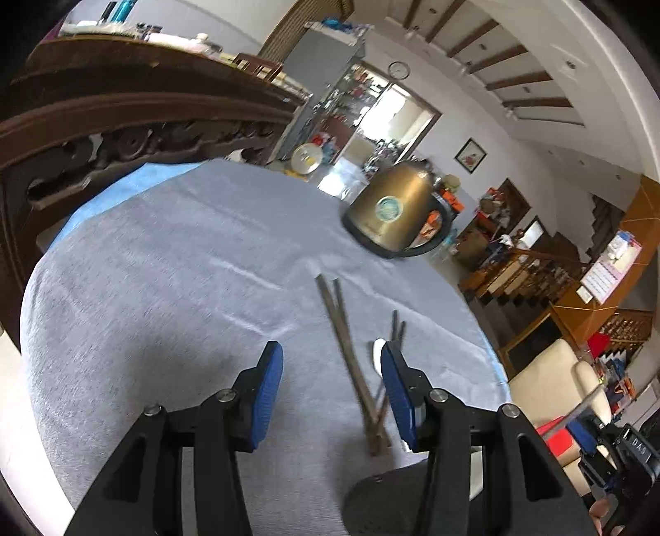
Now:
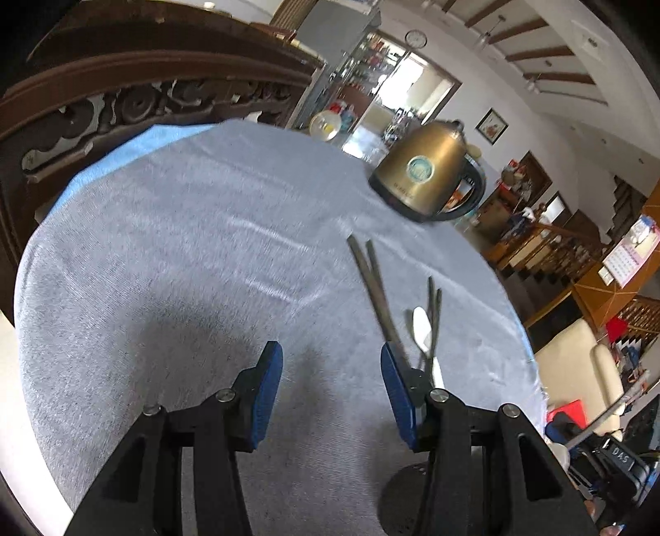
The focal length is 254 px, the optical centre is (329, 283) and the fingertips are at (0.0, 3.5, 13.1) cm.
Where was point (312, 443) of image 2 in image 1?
[278, 454]
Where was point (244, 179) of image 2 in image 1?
[225, 221]
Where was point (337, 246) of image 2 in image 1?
[306, 284]
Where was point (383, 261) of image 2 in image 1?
[348, 298]
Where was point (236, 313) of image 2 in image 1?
[216, 343]
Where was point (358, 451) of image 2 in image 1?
[322, 461]
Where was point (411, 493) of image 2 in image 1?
[372, 500]
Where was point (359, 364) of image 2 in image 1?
[322, 388]
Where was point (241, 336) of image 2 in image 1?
[220, 363]
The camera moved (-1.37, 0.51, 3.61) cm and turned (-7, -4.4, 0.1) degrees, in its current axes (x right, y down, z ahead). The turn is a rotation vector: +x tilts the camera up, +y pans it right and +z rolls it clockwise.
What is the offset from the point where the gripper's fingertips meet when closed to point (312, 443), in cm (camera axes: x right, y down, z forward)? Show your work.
In image 1: (278, 454)
Lens distortion: too large to triangulate
Estimated depth ≈ 14.4 cm
Right of the camera ≈ -1.2 cm
Down from the camera ≈ 10.6 cm
Offset = (right, down, depth) - fingertips = (-1.2, 10.6, 14.4) - (0.0, 3.5, 13.1) = (-1.2, 7.1, 1.3) cm
Would the fingertips close on that exact spot? no
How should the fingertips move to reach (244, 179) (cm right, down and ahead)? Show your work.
In image 1: (225, 221)
Lens distortion: too large to triangulate
Estimated depth ≈ 28.9 cm
Right of the camera ≈ -10.8 cm
Down from the camera ≈ -13.0 cm
Offset = (right, down, depth) - fingertips = (-10.8, -13.0, 28.9) - (0.0, 3.5, 13.1) = (-10.8, -16.5, 15.8) cm
Would the fingertips close on that exact spot? no
